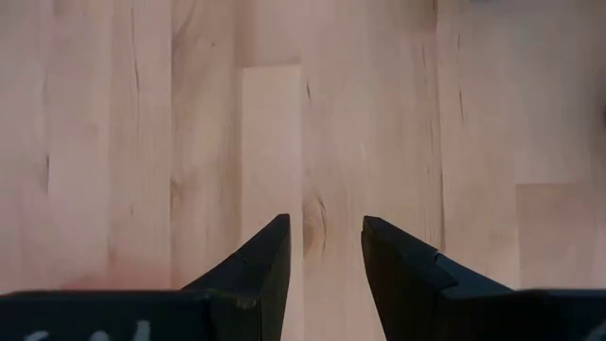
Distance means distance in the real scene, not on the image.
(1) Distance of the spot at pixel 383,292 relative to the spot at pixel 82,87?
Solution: The spot at pixel 82,87 and the spot at pixel 383,292 are 24.2 cm apart.
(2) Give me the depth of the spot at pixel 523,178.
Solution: The distance between the camera and the spot at pixel 523,178 comes out to 19.6 cm.
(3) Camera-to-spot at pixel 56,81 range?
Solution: From where the picture was taken, the spot at pixel 56,81 is about 21.9 cm away.
